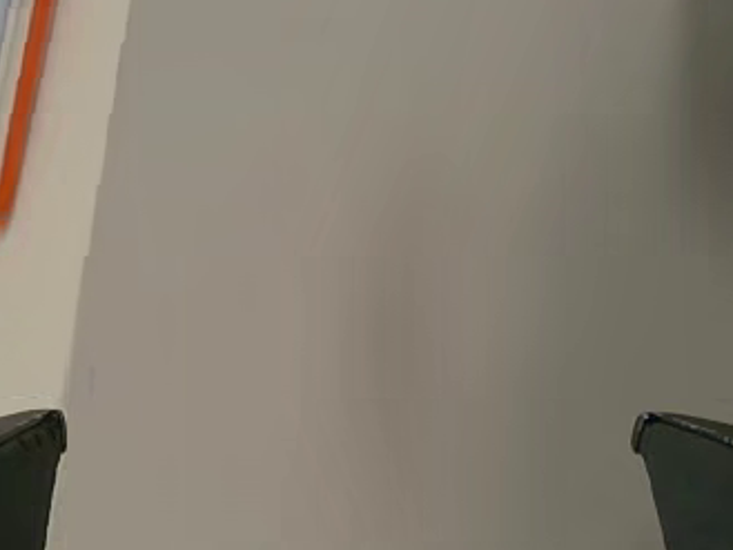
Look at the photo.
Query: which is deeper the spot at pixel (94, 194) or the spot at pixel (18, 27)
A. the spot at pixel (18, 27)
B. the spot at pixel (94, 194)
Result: A.
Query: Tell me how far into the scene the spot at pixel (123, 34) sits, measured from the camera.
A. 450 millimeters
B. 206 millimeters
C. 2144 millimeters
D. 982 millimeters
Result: A.
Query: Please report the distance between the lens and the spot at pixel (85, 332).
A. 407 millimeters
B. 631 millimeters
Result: A.
